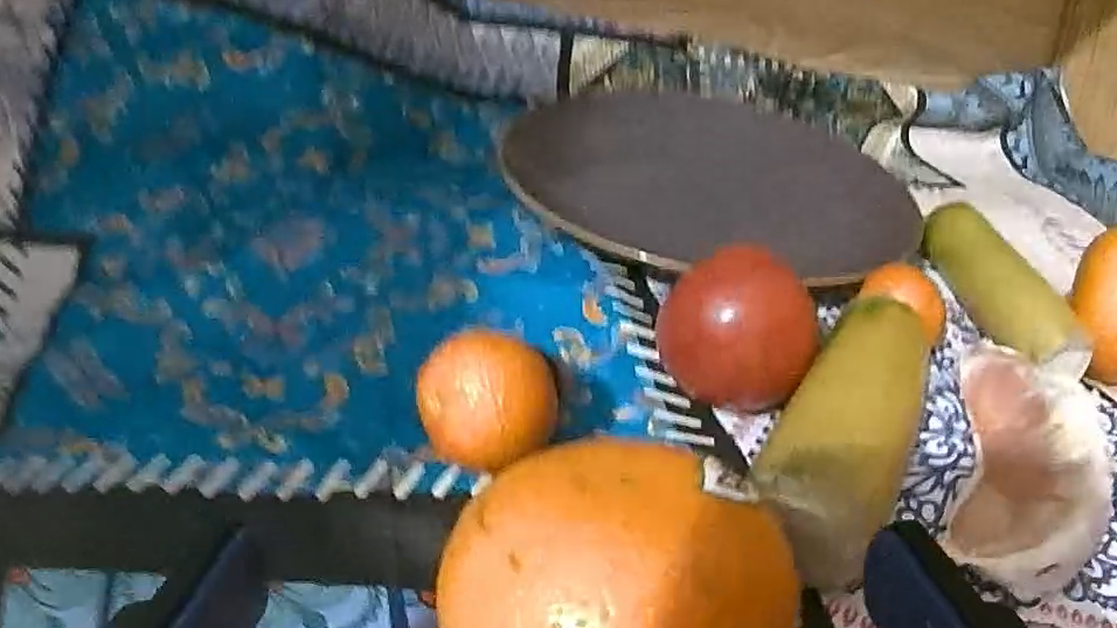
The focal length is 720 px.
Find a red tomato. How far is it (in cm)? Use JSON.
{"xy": [737, 328], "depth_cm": 19.5}
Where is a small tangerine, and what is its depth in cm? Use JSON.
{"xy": [486, 398], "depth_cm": 17.3}
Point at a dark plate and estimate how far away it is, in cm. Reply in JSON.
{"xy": [712, 187], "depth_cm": 33.1}
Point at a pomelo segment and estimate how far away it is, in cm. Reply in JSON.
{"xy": [1027, 491], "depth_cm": 16.8}
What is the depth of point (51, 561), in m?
0.13
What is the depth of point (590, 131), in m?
0.36
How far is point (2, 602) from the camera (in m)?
0.12
